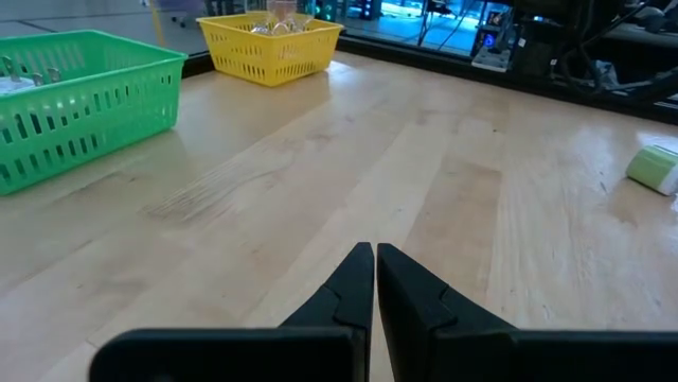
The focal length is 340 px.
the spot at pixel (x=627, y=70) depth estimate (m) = 0.712
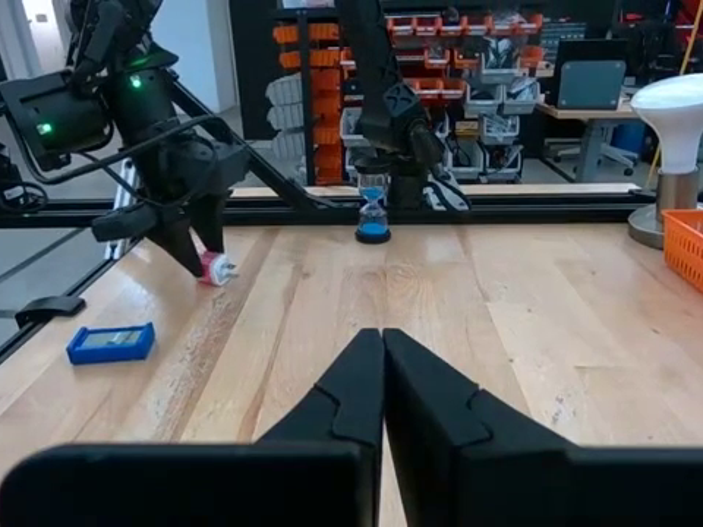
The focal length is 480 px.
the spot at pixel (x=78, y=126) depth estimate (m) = 0.391
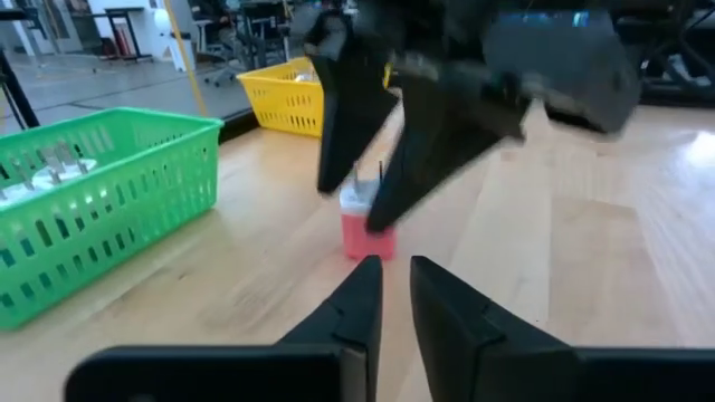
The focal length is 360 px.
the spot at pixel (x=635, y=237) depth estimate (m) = 0.202
